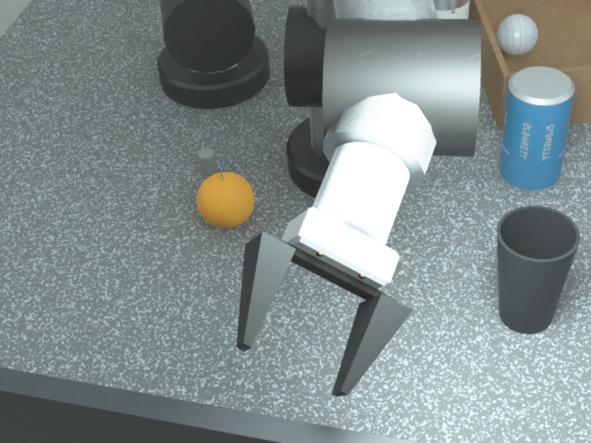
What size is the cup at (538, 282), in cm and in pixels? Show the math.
Real size ≈ 11.9 cm
Endpoints: (538, 206), (538, 332)
Size in the image = 332 - 206 = 126 px
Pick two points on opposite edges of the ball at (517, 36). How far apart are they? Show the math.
Real size ≈ 5.0 cm
Endpoints: (517, 14), (517, 55)
Size in the image = 55 - 14 = 41 px
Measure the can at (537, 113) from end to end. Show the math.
Real size ≈ 13.3 cm
Endpoints: (526, 191), (544, 66)
Size in the image = √((544 - 526)² + (191 - 66)²) = 126 px
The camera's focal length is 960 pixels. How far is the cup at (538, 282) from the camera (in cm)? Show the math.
Distance = focal length · real size / size in the image = 960 · 11.9 / 126 = 90.7 cm
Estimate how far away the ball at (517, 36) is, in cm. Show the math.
Distance = focal length · real size / size in the image = 960 · 5.0 / 41 = 117.1 cm
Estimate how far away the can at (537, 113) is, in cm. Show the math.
Distance = focal length · real size / size in the image = 960 · 13.3 / 126 = 101.3 cm
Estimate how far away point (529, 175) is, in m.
1.017
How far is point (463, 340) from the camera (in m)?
0.893
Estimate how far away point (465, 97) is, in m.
0.681
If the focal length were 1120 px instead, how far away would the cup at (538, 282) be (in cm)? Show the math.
Distance = focal length · real size / size in the image = 1120 · 11.9 / 126 = 105.8 cm
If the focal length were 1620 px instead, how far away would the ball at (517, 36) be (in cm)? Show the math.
Distance = focal length · real size / size in the image = 1620 · 5.0 / 41 = 197.6 cm
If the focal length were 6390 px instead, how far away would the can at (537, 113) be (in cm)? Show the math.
Distance = focal length · real size / size in the image = 6390 · 13.3 / 126 = 674.5 cm
